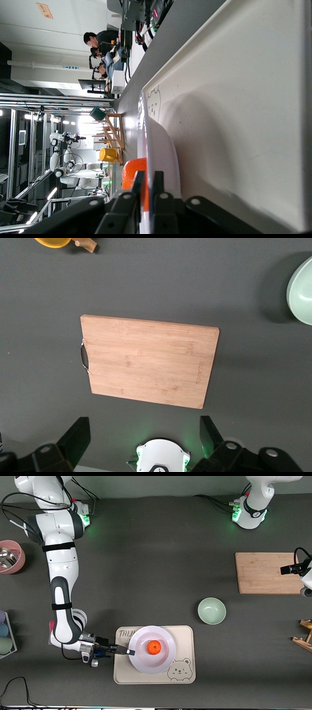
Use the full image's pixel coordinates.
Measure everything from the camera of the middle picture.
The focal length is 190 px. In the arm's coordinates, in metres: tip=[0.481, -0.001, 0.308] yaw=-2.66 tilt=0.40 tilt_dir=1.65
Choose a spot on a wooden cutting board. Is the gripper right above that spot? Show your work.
Wooden cutting board: pixel (148, 362)
Spot straight below the gripper: (174, 325)
Error right in the image ≈ -0.064 m
Error up in the image ≈ -0.100 m
Image right, in the arm's axes = (cos(yaw), sin(yaw)) = (cos(-2.66), sin(-2.66)) = (-0.886, -0.463)
Image up, in the arm's axes = (-sin(yaw), cos(yaw)) = (0.463, -0.886)
Move = error right × image right + error up × image up = -0.064 × (-0.886, -0.463) + (-0.100) × (0.463, -0.886) = (0.010, 0.118) m
Target = tip + move = (0.481, -0.001) + (0.010, 0.118) = (0.491, 0.117) m
Length of the move = √(0.010² + 0.118²) = 0.118 m
Lined up (within 0.02 m)? 0.118 ≥ 0.02, so no
